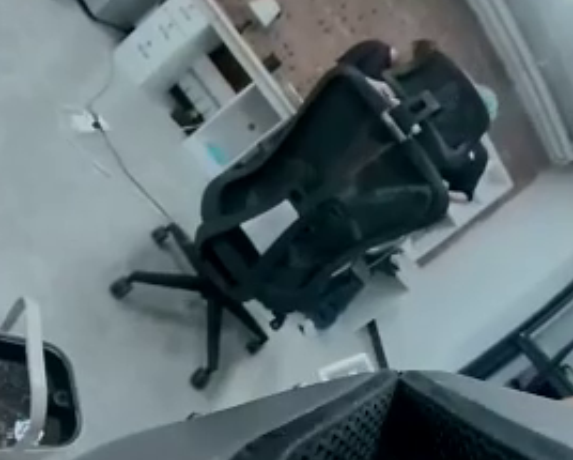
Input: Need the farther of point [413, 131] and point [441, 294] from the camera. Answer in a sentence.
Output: Of point [413, 131] and point [441, 294], the one with the larger depth is point [441, 294].
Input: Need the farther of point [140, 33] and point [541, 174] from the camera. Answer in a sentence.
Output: Of point [140, 33] and point [541, 174], the one with the larger depth is point [541, 174].
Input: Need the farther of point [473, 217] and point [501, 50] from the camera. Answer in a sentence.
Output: Of point [473, 217] and point [501, 50], the one with the larger depth is point [473, 217].
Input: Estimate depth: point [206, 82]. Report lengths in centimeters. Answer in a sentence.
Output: The distance from the camera to point [206, 82] is 242 cm.
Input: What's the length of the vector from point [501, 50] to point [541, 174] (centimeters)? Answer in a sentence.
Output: The real-world distance between point [501, 50] and point [541, 174] is approximately 133 cm.
